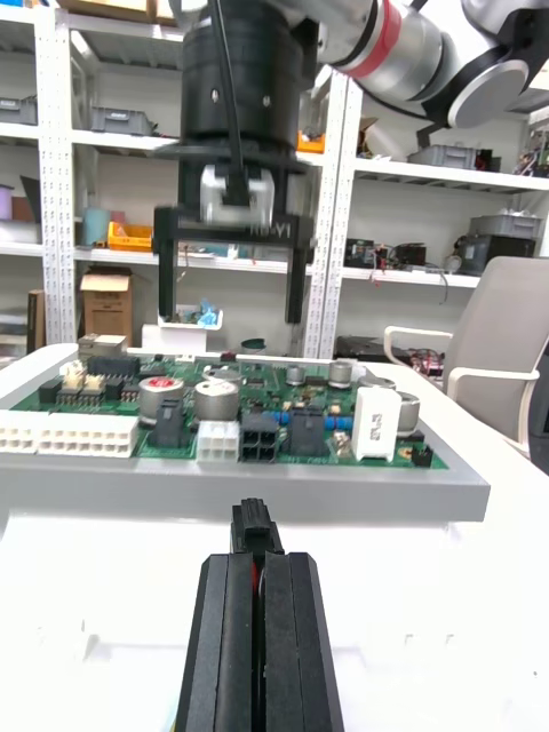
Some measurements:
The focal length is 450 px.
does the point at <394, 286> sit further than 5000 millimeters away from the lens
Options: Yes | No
No
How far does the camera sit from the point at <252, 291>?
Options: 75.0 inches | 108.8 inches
108.8 inches
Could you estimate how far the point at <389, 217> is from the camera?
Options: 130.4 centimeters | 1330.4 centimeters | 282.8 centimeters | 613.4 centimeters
282.8 centimeters
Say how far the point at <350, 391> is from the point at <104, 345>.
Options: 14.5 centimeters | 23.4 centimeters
14.5 centimeters
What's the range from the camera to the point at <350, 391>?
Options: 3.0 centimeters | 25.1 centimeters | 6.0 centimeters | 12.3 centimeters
25.1 centimeters
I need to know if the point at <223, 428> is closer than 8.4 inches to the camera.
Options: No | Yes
Yes
